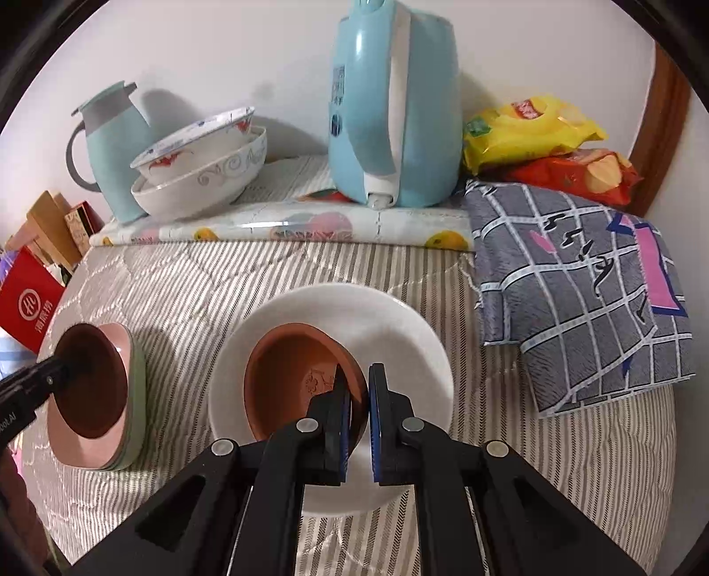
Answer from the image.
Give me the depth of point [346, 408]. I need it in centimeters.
Looks like 8.9 cm.
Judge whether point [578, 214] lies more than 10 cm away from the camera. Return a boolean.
True
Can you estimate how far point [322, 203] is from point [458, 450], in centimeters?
Around 24.3 cm.
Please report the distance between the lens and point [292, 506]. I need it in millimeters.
The camera is 47 mm from point [292, 506].
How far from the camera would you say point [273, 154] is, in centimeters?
The depth is 37.1 cm.
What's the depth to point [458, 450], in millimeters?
The camera is 69 mm from point [458, 450].
